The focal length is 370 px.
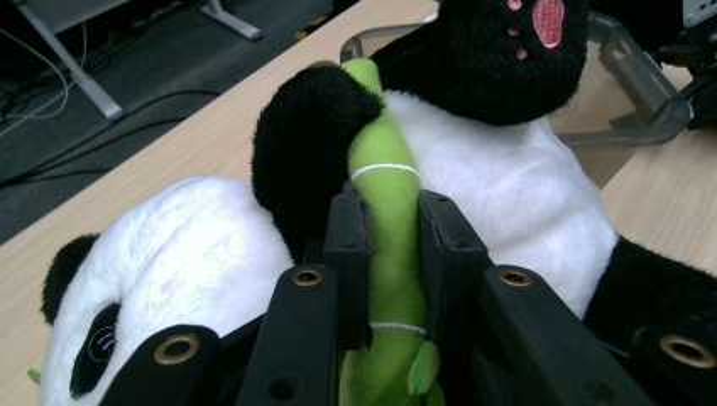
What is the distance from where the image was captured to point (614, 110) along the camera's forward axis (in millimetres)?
315

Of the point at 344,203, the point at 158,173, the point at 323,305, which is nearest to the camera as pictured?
the point at 323,305

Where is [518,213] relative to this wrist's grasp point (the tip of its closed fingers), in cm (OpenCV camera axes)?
(4.5, -0.4, 1.2)

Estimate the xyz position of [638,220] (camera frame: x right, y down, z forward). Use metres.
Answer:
(0.262, 0.016, 0.341)

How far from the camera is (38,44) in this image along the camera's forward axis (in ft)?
5.504

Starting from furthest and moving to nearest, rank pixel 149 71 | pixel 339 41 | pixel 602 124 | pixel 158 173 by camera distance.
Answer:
pixel 149 71 > pixel 339 41 > pixel 158 173 > pixel 602 124

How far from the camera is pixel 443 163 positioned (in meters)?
0.138

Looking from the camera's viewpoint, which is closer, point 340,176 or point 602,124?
point 340,176

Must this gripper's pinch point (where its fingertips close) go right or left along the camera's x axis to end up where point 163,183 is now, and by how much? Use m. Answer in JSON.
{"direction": "left", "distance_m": 0.242}

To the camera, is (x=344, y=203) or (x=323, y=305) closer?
(x=323, y=305)

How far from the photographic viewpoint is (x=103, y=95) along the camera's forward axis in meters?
1.616

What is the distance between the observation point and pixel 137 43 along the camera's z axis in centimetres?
193.4

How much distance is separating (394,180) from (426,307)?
0.042 meters

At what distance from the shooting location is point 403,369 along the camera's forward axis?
0.090m

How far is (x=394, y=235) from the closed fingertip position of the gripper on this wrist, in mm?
9

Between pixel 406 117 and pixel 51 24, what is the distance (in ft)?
6.709

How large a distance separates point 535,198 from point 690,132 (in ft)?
1.342

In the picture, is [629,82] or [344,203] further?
[629,82]

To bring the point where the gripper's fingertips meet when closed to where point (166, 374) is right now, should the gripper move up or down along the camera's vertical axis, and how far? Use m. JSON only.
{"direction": "down", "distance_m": 0.018}

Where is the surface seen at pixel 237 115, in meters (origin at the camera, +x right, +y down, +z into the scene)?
(-0.163, -0.118, 0.495)

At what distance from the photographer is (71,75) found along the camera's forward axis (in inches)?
69.73

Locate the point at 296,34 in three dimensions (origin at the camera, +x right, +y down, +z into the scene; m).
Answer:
(-0.307, -0.838, 1.817)

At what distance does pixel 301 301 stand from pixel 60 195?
1658 millimetres

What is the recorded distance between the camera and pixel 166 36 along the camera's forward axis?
194.5cm

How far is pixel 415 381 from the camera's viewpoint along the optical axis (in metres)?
0.087

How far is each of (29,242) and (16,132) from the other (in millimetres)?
1649

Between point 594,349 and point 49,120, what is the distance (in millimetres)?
2109
